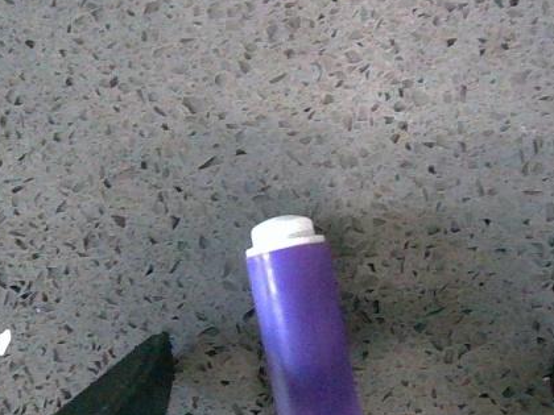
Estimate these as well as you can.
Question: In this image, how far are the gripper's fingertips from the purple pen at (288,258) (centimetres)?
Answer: About 2.6 centimeters.

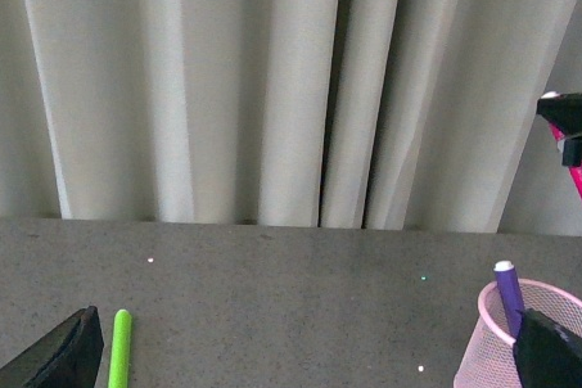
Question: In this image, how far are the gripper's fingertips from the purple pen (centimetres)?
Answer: About 34.9 centimeters.

